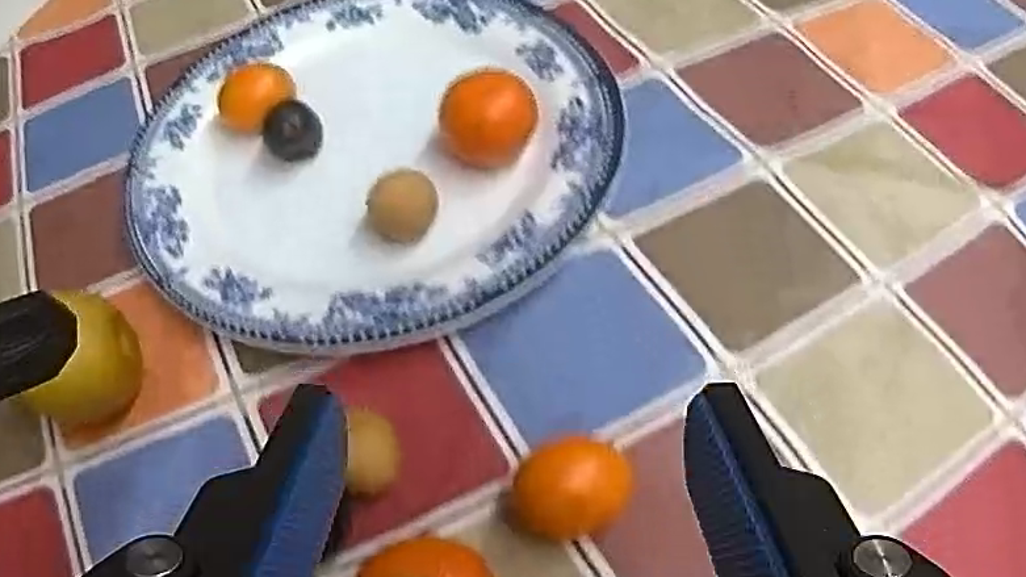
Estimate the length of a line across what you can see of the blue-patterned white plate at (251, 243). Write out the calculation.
Real size ≈ 21.0 cm
Edge pixels: (128, 223), (622, 109)
Size in the image = √((622 - 128)² + (223 - 109)²) = 507 px
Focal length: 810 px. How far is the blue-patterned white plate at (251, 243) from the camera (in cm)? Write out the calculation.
Depth = focal length · real size / size in the image = 810 · 21.0 / 507 = 33.6 cm
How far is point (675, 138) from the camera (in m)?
0.339
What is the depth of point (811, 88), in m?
0.358
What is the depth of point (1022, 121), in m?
0.338
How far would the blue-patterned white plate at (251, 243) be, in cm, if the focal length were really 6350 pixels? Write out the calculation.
Depth = focal length · real size / size in the image = 6350 · 21.0 / 507 = 263.0 cm
